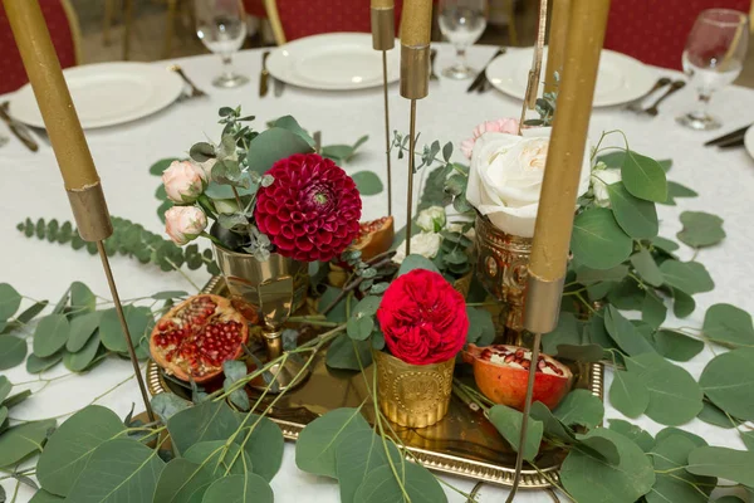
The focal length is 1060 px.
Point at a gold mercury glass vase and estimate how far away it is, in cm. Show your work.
Pixel: (267, 298)
Opposite edges: (248, 254), (297, 382)
Span in the image = √((297 − 248)² + (382 − 254)²) = 137 px
True span ≈ 12.5 cm
Distance = focal length × true span ÷ span in the image = 1060 × 12.5 ÷ 137 = 96.7 cm
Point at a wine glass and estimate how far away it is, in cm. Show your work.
Pixel: (714, 59)
Opposite edges: (695, 128), (728, 9)
Span in the image = √((728 − 695)² + (128 − 9)²) = 123 px
True span ≈ 16.2 cm
Distance = focal length × true span ÷ span in the image = 1060 × 16.2 ÷ 123 = 139.6 cm
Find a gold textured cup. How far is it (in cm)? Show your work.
Pixel: (504, 269)
Opposite edges: (486, 219), (515, 342)
Span in the image = √((515 − 486)² + (342 − 219)²) = 126 px
True span ≈ 11.6 cm
Distance = focal length × true span ÷ span in the image = 1060 × 11.6 ÷ 126 = 97.6 cm
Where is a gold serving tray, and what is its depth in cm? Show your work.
Pixel: (430, 443)
Opposite edges: (147, 364), (562, 454)
Span in the image = √((562 − 147)² + (454 − 364)²) = 425 px
True span ≈ 37.4 cm
Distance = focal length × true span ÷ span in the image = 1060 × 37.4 ÷ 425 = 93.3 cm
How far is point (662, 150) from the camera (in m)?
1.36
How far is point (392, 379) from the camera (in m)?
0.91
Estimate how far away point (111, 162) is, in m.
1.38
